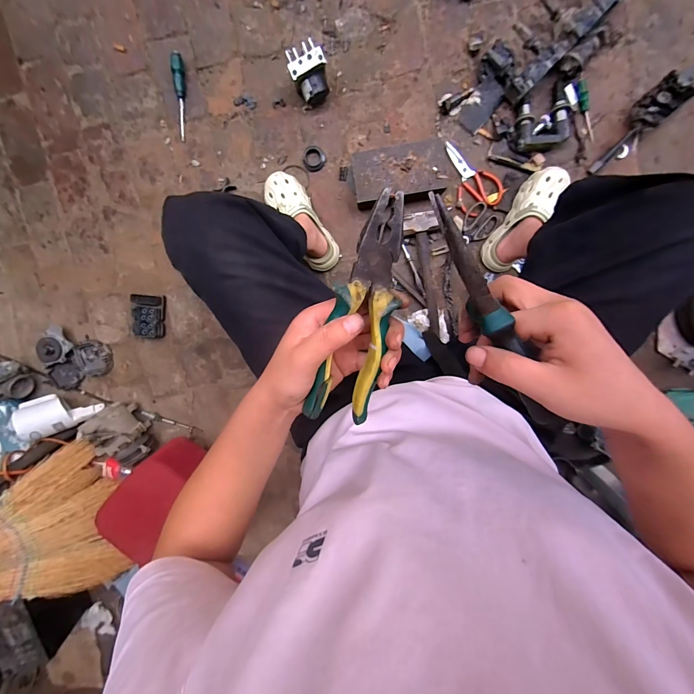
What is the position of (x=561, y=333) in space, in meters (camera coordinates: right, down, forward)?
(0.138, -0.009, 0.211)

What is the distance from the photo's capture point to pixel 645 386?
8.26 inches

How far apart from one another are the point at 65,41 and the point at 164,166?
0.378m

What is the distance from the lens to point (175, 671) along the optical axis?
0.188 meters

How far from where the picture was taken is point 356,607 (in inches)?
7.11

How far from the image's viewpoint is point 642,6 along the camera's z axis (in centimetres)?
71.6

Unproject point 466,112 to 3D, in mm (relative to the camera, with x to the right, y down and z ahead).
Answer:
(289, -567, 791)

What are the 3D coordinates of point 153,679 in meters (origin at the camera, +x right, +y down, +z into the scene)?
(-0.108, 0.186, 0.183)

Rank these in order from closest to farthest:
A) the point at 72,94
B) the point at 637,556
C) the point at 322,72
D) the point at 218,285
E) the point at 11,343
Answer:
1. the point at 637,556
2. the point at 218,285
3. the point at 322,72
4. the point at 72,94
5. the point at 11,343

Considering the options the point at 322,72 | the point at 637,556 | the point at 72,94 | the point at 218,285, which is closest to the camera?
the point at 637,556

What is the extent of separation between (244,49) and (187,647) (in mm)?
1109

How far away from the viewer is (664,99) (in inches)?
28.29

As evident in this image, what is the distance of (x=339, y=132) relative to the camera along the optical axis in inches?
32.70

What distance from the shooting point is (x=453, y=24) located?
76.6 centimetres

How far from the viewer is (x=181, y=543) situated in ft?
1.008

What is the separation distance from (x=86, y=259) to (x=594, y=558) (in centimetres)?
121.2

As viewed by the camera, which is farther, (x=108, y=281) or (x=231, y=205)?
(x=108, y=281)

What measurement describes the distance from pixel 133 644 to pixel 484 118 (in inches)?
41.23

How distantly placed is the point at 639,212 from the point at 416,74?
2.171 feet

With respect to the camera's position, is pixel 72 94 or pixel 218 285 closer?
pixel 218 285

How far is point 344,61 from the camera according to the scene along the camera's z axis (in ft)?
2.641

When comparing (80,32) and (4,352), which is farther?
(4,352)

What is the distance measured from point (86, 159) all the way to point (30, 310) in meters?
0.464
